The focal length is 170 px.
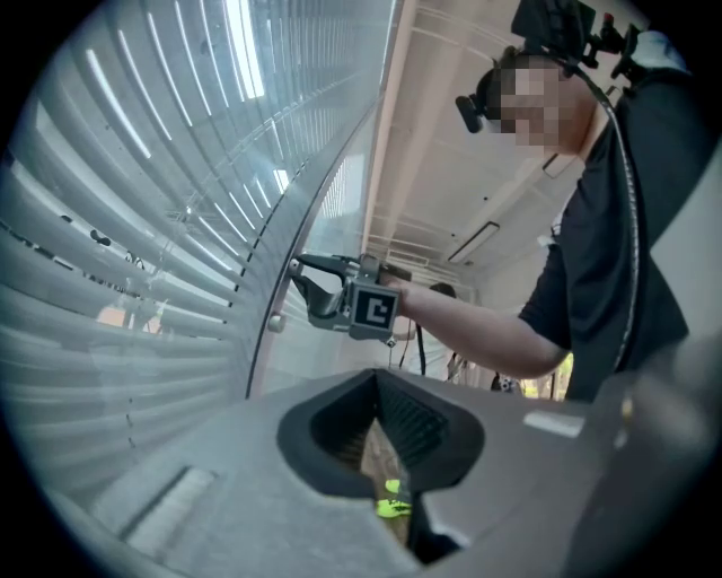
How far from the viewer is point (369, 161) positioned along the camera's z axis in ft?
3.810

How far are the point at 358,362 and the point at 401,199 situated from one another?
128.15 inches

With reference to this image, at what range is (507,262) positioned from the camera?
3.330 metres

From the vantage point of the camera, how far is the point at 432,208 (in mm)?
2944

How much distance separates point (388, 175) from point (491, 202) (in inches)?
71.60

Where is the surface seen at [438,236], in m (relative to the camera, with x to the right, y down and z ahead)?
(1.659, -1.171, 3.621)

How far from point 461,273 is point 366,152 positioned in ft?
13.441

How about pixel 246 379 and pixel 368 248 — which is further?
pixel 368 248

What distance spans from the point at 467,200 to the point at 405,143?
4.708ft

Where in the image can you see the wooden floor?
(378, 453)

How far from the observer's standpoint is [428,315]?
22.1 centimetres

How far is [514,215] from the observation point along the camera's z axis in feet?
7.400

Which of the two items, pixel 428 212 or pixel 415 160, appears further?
pixel 428 212

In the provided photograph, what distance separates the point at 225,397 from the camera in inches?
6.48

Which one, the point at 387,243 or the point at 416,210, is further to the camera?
the point at 387,243

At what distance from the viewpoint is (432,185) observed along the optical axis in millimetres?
2491

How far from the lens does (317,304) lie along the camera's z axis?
9.45 inches

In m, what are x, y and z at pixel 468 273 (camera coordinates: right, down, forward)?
(2.805, -0.383, 4.208)
